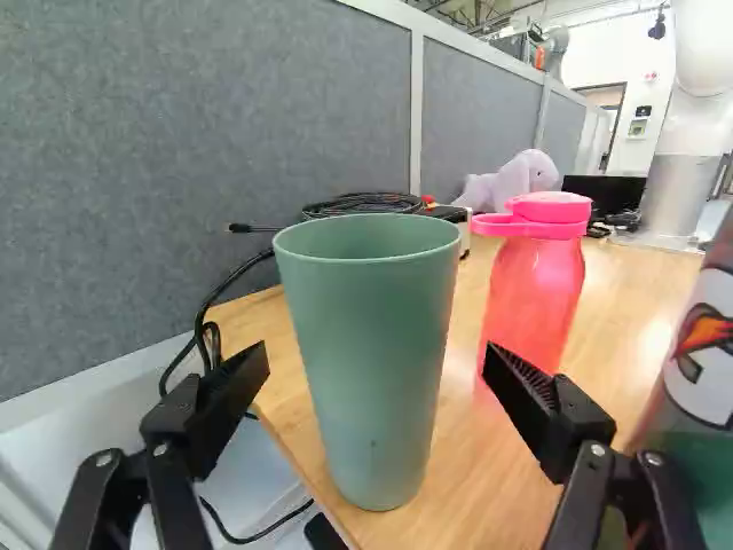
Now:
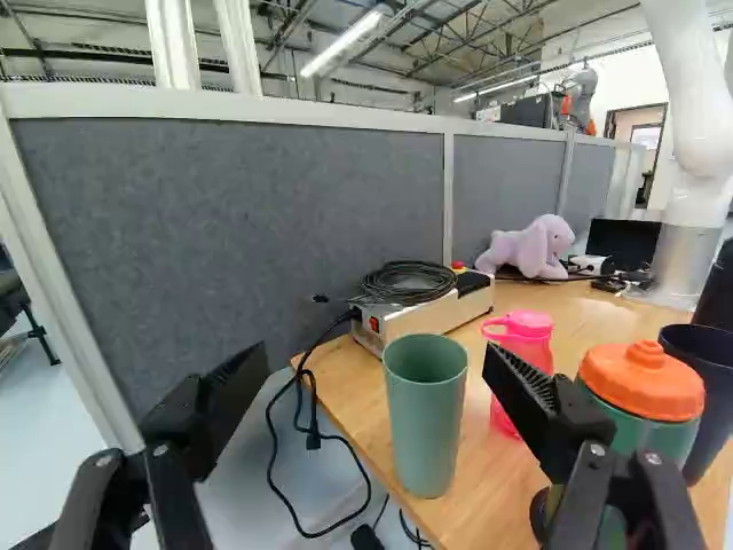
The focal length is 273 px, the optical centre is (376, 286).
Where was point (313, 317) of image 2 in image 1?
[233, 259]
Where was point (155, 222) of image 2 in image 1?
out of view
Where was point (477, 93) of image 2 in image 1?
hidden
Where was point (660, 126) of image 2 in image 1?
[617, 108]
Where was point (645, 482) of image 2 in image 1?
on the gripper
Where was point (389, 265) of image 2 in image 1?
[343, 197]
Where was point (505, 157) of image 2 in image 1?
[481, 86]
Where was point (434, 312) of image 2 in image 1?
hidden
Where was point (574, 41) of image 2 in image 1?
[542, 12]
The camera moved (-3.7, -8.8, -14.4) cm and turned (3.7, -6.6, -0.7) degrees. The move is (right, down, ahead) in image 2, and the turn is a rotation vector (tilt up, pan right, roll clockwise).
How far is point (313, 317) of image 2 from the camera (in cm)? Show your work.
Match in image 1: (233, 259)
Lens distortion: small
Corrected for the turn = (233, 259) rotated by (-3.7, 6.6, 0.7) degrees = (272, 276)
Parallax in x = 272 − 313 = -41 px
Pixels from centre = 272 − 376 = -104 px
Depth = (focal length × move right − pixels from centre × move ahead) / parallax = (273 × (-3.7) − (-104) × (-14.4)) / (-41) = (-1010.1 − 1497.6) / (-41) = -2507.7 / (-41) = 61.2 cm
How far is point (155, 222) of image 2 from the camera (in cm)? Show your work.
Match in image 1: out of view, so can't triangulate
Depth ≈ 41.4 cm
